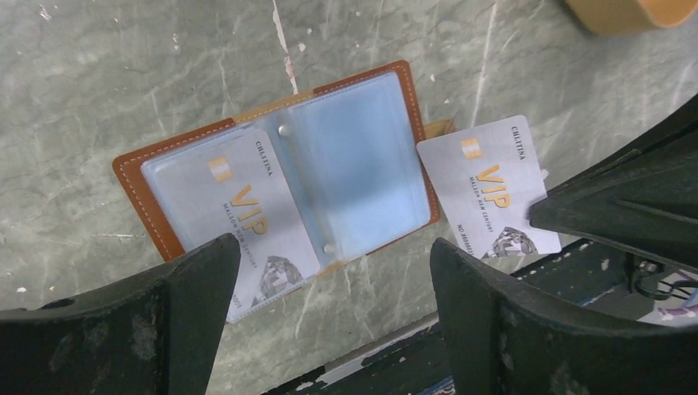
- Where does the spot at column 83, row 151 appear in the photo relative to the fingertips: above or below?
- above
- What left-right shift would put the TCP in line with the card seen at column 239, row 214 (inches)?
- left by 2 inches
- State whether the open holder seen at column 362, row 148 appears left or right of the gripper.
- right
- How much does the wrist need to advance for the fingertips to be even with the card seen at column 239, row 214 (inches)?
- 1 inch
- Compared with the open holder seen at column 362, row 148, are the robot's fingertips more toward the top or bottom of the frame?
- bottom
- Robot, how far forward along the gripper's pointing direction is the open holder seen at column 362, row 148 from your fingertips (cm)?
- 6 centimeters
